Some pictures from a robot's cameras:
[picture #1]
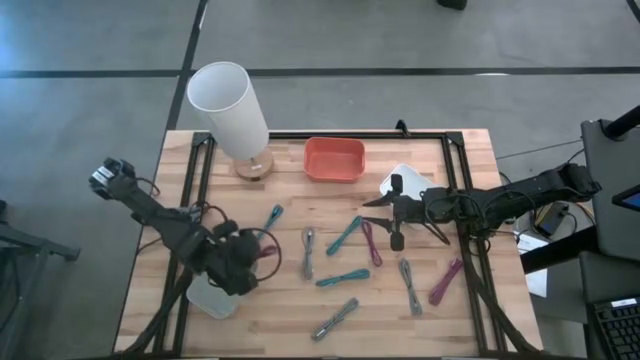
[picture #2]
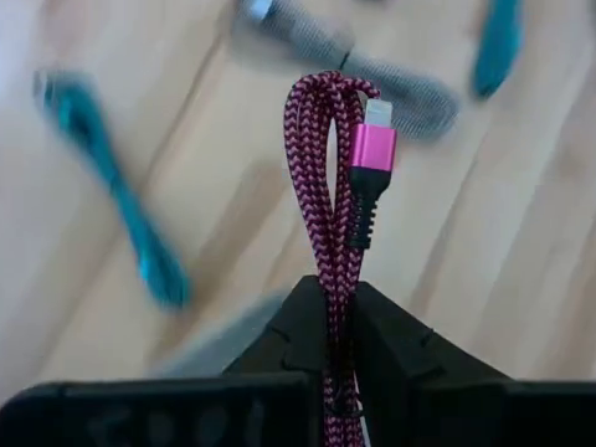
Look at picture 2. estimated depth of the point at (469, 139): 10.5 inches.
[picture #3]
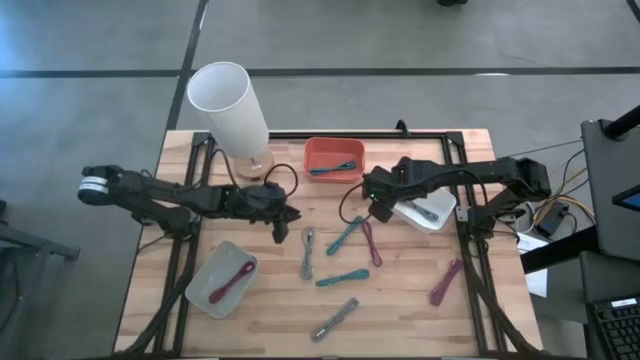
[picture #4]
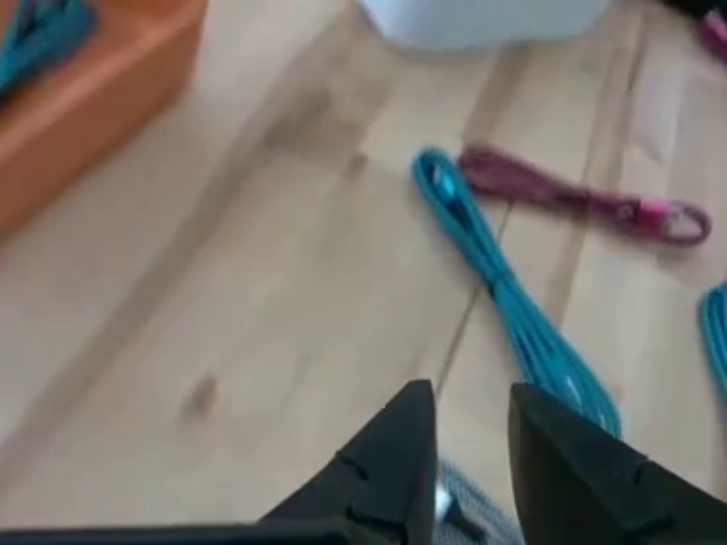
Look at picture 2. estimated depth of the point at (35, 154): 10.2 inches.
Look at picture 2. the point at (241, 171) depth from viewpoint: 10.3 inches.
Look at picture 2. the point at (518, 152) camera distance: 10.5 inches.
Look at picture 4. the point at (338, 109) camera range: 13.4 inches.
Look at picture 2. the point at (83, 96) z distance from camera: 10.1 inches.
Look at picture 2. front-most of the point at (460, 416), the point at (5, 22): The point at (460, 416).
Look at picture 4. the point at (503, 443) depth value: 9.8 inches.
